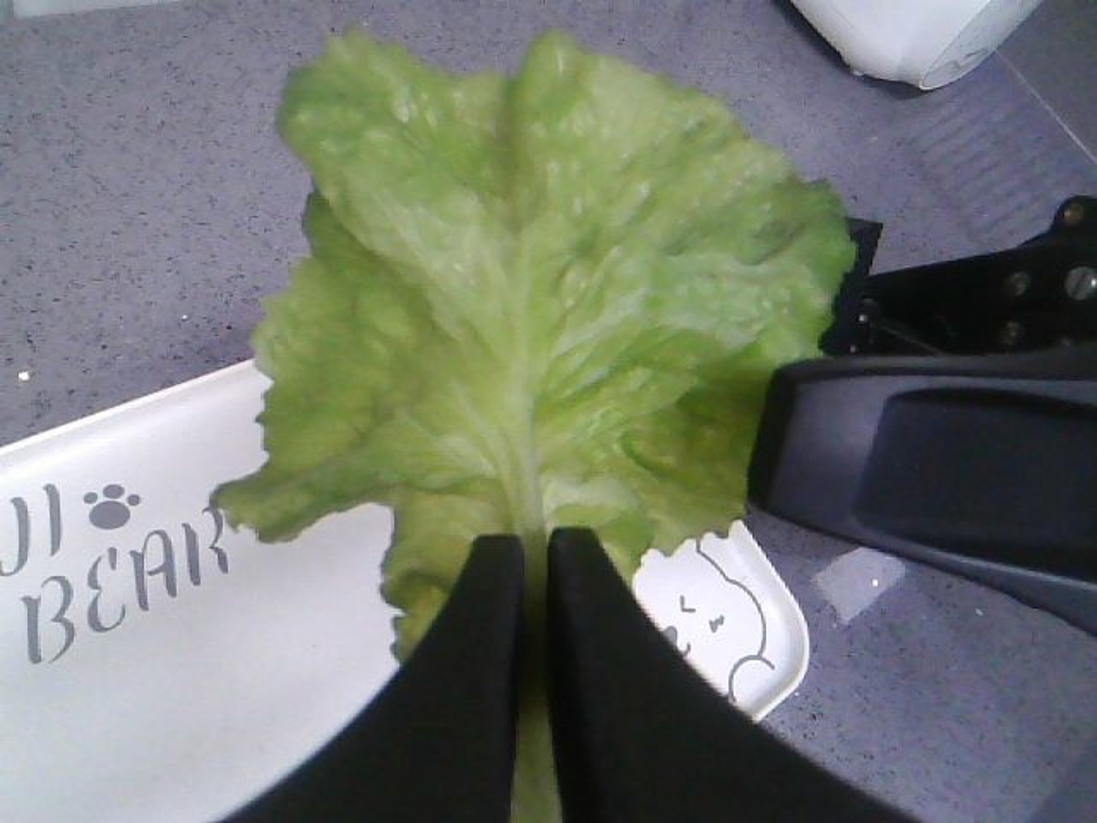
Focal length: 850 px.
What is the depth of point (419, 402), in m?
0.142
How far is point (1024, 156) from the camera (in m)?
0.782
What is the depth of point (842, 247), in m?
0.164
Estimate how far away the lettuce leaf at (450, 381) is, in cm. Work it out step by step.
Actual size ≈ 9.3 cm
Opposite edges: (271, 299), (737, 514)
Size in pixels = √((737 - 271)² + (514 - 299)²) = 513 px
Distance from the camera = focal length × actual size / size in pixels = 850 × 9.3 / 513 = 15.4 cm
